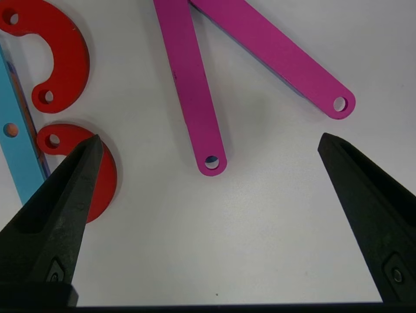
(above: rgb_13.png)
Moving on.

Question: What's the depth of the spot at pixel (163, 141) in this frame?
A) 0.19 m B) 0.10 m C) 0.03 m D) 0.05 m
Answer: A) 0.19 m

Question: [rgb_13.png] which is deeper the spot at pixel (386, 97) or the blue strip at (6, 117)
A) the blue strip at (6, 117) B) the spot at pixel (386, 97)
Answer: B) the spot at pixel (386, 97)

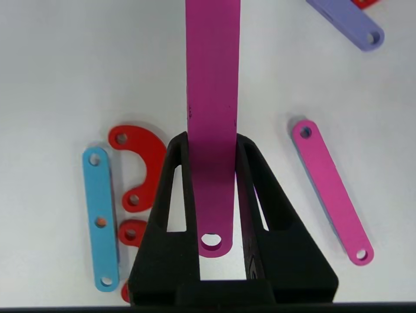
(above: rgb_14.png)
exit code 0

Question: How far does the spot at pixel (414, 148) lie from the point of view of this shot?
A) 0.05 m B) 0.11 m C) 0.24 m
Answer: C) 0.24 m

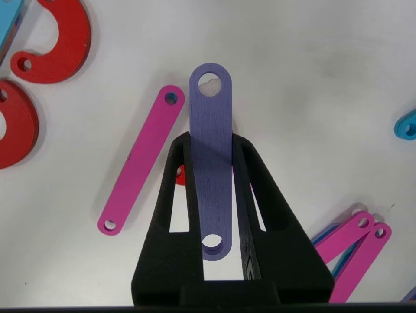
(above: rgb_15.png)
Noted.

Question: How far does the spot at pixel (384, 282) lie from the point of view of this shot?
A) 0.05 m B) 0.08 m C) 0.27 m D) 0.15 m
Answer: C) 0.27 m

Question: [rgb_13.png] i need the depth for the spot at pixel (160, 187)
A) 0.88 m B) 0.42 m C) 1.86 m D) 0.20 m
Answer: D) 0.20 m

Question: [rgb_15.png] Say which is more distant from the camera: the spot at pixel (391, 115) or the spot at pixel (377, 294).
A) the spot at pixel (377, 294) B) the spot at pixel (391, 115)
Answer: A) the spot at pixel (377, 294)

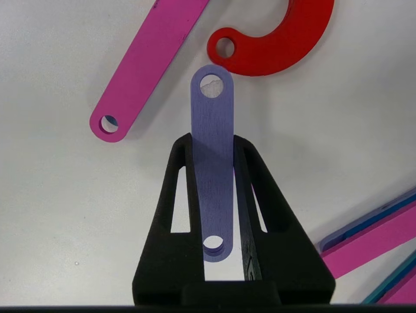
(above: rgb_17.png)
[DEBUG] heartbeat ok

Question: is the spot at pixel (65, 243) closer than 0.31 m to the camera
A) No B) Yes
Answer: B) Yes

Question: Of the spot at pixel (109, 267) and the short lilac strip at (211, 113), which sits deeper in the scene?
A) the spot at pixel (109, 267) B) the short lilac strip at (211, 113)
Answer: A) the spot at pixel (109, 267)

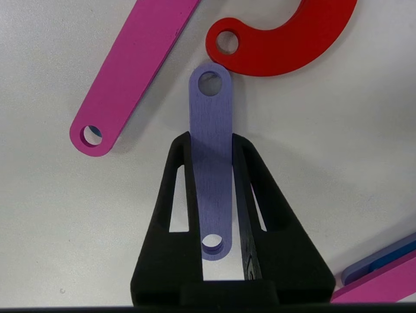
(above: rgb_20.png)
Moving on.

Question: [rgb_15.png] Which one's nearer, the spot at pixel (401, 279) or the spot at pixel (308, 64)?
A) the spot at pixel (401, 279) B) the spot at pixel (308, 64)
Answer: B) the spot at pixel (308, 64)

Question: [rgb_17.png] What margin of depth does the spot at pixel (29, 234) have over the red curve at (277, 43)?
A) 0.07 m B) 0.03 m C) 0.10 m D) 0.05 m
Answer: B) 0.03 m

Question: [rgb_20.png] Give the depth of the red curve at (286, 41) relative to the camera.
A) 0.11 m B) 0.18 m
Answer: A) 0.11 m

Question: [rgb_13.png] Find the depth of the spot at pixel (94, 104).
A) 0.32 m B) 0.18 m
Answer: B) 0.18 m

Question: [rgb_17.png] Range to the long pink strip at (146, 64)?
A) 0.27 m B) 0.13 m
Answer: B) 0.13 m

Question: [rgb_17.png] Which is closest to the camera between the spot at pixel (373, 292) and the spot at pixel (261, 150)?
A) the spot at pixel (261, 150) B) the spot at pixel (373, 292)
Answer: A) the spot at pixel (261, 150)

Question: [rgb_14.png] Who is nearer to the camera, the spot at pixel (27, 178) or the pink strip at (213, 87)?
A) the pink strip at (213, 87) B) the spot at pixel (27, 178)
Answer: A) the pink strip at (213, 87)

